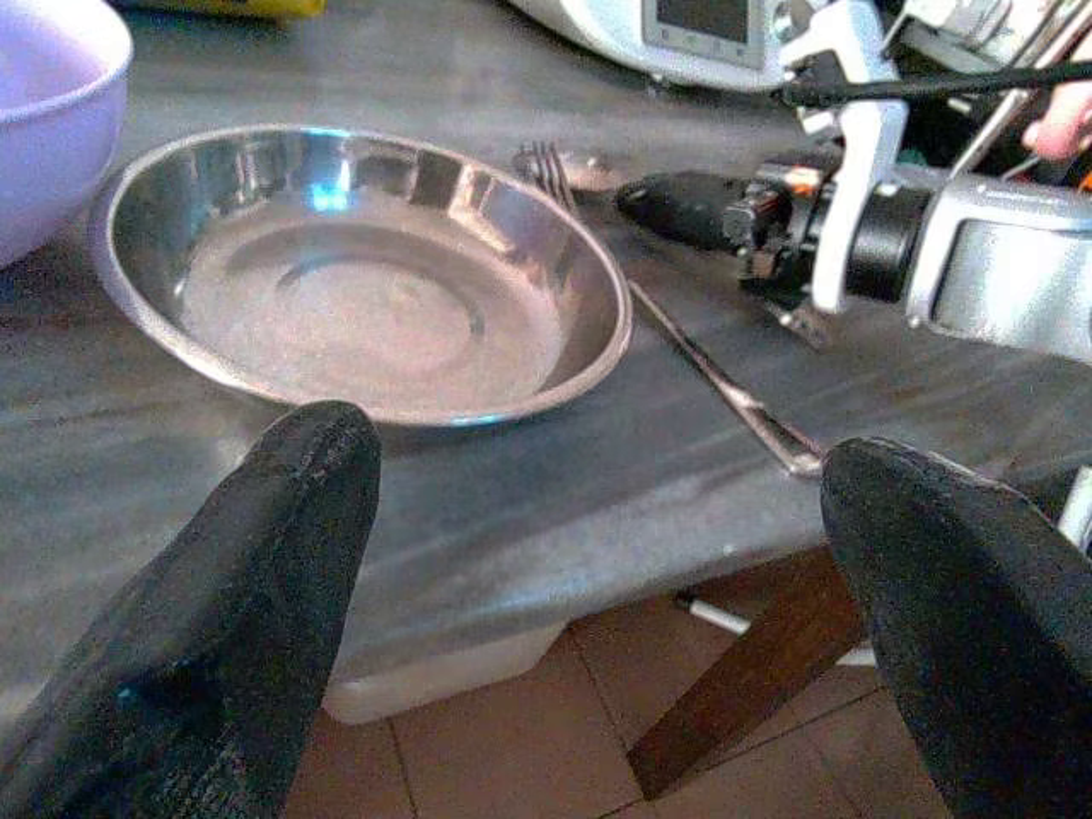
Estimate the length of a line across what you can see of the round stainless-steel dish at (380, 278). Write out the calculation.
True size ≈ 16.2 cm
Edges: (90, 219), (631, 329)
Size in pixels = √((631 − 90)² + (329 − 219)²) = 552 px
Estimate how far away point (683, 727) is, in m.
0.815
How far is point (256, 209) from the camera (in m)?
0.243
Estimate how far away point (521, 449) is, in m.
0.224
